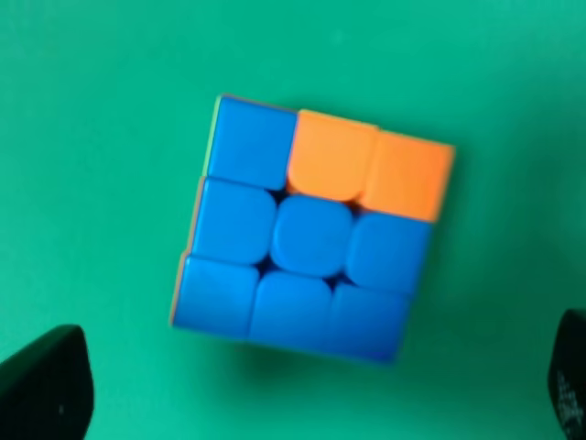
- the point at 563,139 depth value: 19.4 cm
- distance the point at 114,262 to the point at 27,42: 7.7 cm
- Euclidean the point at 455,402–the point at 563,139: 10.0 cm
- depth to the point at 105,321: 19.2 cm
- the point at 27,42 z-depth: 18.2 cm
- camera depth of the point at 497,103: 19.1 cm
